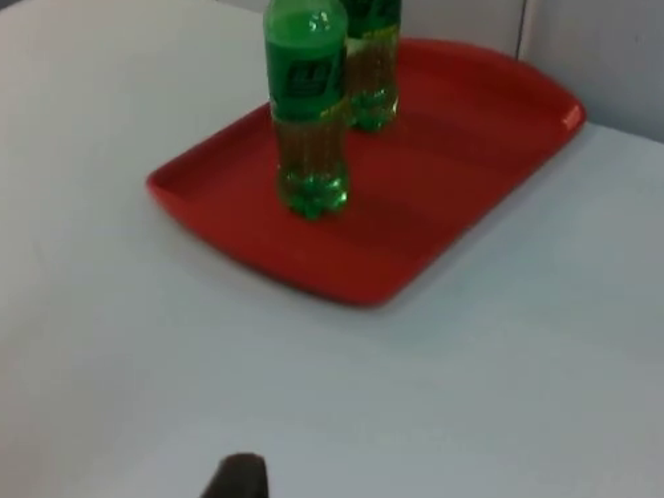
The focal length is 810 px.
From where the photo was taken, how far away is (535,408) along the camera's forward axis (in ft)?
1.716

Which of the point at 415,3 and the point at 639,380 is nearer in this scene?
the point at 639,380

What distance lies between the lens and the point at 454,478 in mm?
482

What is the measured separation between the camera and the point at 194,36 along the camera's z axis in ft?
3.138

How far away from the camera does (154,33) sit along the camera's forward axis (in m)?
0.963

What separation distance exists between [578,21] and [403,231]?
0.917 ft

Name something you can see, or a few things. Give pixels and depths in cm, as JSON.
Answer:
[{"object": "tray", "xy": [465, 144], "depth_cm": 76.2}]

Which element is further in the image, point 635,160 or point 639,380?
point 635,160

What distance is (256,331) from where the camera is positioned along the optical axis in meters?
0.582

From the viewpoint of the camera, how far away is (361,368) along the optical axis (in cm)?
55.2

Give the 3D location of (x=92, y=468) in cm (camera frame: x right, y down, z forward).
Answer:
(-14.8, 13.6, 49.3)

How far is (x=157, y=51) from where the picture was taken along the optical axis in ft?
3.050

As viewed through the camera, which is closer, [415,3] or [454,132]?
[454,132]

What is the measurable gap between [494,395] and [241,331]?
0.183 meters

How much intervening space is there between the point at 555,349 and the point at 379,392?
12.8 cm

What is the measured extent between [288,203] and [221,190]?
0.068 m

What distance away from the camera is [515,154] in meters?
0.746

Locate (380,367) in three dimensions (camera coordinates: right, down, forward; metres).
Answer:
(0.033, 0.081, 0.551)
